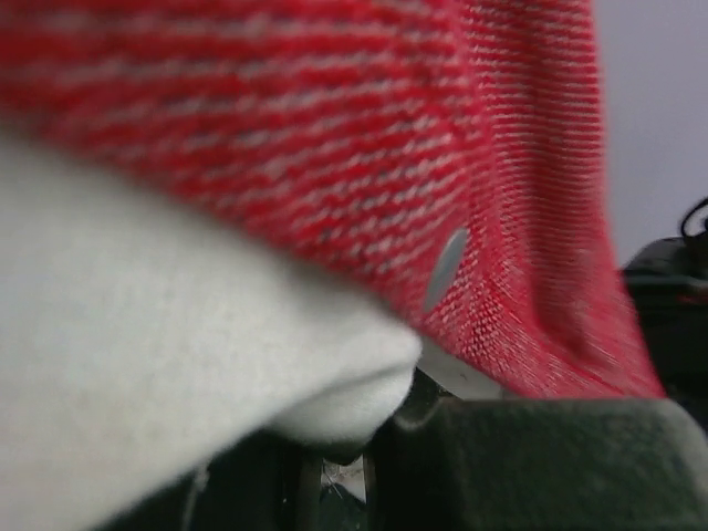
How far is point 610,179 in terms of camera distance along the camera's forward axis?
63.7 cm

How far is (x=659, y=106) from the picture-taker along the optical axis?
0.587m

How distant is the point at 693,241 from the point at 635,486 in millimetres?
317

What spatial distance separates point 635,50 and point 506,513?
738 millimetres

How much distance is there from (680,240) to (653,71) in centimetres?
43.4

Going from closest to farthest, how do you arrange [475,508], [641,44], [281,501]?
1. [475,508]
2. [281,501]
3. [641,44]

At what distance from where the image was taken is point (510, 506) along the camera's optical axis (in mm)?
29

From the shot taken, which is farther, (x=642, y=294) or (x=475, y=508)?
(x=642, y=294)

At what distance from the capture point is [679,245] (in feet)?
0.901

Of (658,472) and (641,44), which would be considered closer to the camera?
(658,472)

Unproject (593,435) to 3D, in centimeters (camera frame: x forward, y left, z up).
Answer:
(3.2, -1.8, -1.2)

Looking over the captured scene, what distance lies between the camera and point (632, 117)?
603 mm

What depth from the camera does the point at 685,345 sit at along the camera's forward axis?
18.1 cm

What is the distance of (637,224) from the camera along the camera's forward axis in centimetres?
64.1

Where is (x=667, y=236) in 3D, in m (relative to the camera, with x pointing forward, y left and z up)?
(0.629, -0.473, 0.048)

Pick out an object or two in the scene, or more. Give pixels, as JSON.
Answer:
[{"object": "pillowcase", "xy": [365, 144]}, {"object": "pillow", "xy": [144, 332]}]

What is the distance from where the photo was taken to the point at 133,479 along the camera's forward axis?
0.099 ft

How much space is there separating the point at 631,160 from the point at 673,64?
0.128m
